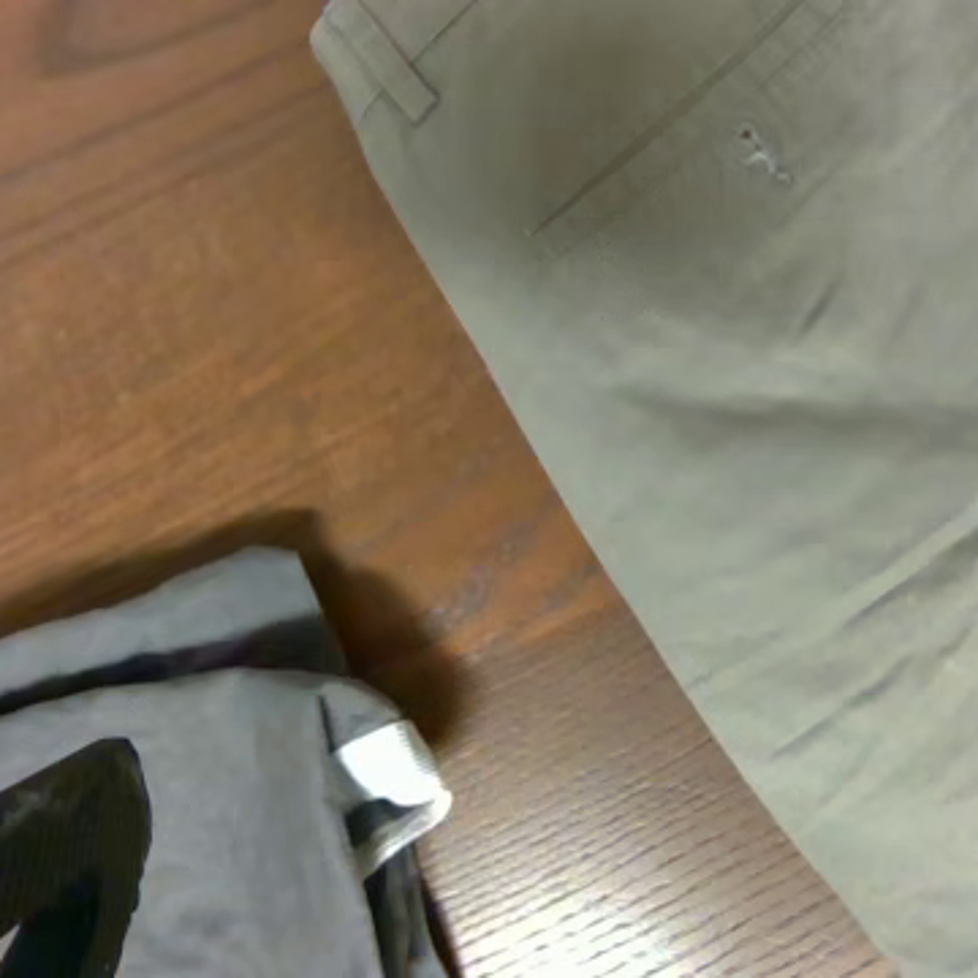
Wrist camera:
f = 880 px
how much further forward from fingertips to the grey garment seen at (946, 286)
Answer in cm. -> 18.1cm.
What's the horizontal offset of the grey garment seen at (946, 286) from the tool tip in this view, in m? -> 0.105m right.
